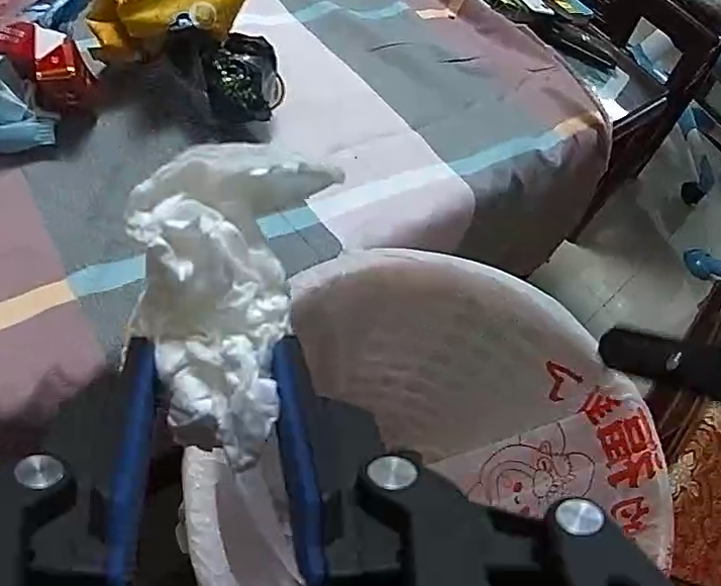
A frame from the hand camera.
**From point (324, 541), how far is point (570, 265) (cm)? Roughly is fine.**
125

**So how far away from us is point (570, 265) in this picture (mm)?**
1243

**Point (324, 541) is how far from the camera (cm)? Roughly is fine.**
7

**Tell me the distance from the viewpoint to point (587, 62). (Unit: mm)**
717

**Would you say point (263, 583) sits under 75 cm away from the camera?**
yes

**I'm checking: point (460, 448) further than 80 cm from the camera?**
no

